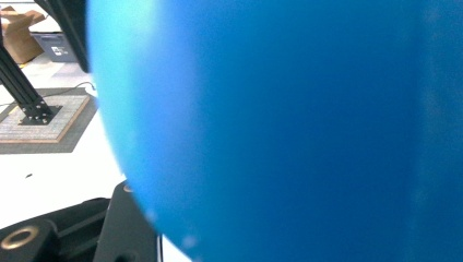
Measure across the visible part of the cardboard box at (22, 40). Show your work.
Actual size ≈ 36.8 cm
Endpoints: (22, 14), (22, 62)
Apparent size = 62 - 14 = 48 px
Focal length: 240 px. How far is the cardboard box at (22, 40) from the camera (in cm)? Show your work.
Distance from the camera = focal length · actual size / apparent size = 240 · 36.8 / 48 = 184.0 cm
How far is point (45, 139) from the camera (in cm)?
132.1
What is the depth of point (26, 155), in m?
1.25
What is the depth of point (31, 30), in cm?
183.7
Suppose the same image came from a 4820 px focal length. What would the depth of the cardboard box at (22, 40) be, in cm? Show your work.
Distance from the camera = focal length · actual size / apparent size = 4820 · 36.8 / 48 = 3695.3 cm
